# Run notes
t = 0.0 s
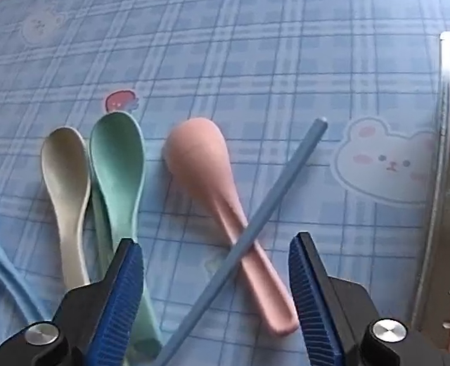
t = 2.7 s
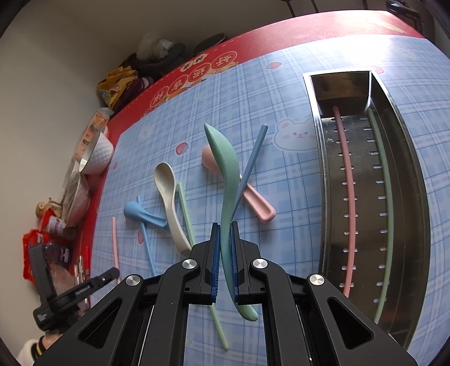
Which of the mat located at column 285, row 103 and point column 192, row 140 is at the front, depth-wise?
mat located at column 285, row 103
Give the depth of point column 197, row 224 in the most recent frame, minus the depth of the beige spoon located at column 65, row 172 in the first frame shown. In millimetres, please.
-50
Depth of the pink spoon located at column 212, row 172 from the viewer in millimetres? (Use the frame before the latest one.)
233
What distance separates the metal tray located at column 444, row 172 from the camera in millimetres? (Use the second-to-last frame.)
171
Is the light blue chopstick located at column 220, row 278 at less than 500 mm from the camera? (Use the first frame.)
Yes
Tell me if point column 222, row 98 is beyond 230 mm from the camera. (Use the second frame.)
Yes
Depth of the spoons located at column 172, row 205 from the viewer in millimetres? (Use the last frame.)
227
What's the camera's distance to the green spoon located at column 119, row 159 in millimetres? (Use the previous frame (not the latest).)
261
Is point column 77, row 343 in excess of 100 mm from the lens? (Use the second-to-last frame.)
No
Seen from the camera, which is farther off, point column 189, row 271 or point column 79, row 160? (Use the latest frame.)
point column 79, row 160
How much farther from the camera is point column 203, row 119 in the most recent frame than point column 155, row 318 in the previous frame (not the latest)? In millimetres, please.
84
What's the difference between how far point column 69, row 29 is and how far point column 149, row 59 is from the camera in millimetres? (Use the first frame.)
56
